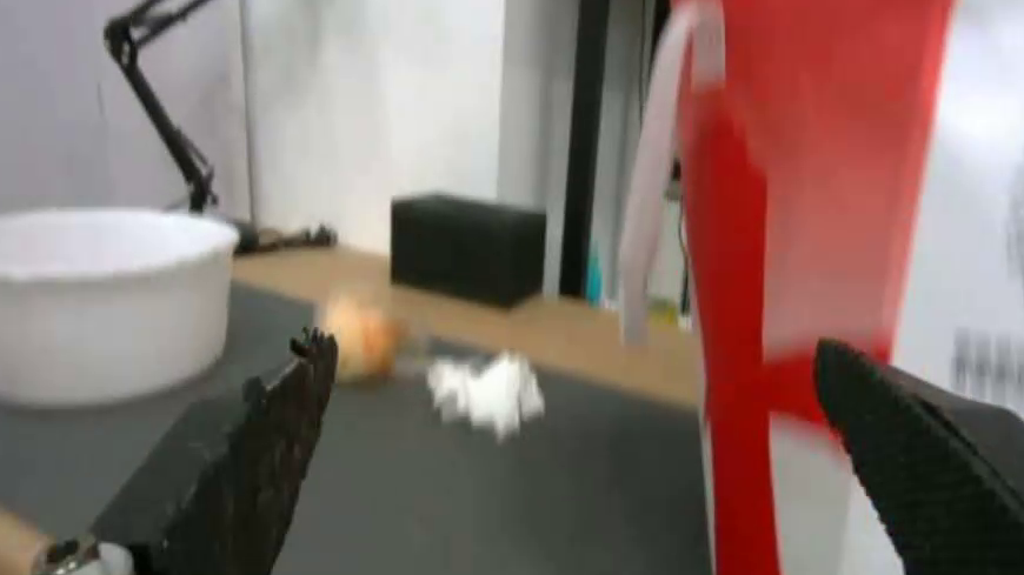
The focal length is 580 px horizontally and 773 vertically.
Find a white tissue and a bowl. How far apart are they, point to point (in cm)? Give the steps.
White tissue: pixel (493, 398), depth ≈ 50.8 cm
Bowl: pixel (93, 306), depth ≈ 44.9 cm
Gap across the image ≈ 31.6 cm
Depth gap = 50.8 - 44.9 = 5.9 cm
Distance = √(gap across the image² + depth gap²) = √(31.6² + 5.9²) = 32.1 cm
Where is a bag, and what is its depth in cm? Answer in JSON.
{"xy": [875, 98], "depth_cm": 18.3}
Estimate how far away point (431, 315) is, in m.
0.749
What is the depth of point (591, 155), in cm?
95.5
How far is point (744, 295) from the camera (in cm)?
23.3
